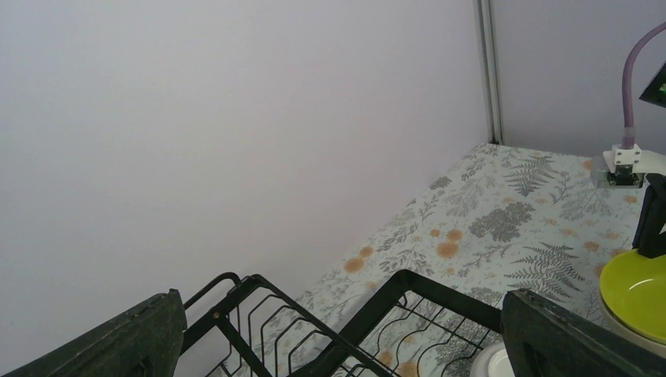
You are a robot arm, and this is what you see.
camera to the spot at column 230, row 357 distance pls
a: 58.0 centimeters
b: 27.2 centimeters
a
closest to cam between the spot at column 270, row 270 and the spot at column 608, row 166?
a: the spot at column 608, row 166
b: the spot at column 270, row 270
a
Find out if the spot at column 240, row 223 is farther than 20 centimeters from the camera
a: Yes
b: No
a
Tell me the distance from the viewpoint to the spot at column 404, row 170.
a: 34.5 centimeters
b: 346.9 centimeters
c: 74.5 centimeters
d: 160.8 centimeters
c
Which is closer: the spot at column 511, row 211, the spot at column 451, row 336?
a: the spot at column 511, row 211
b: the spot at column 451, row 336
b
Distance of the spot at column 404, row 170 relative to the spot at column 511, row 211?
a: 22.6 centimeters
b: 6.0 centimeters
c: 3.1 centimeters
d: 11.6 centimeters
a
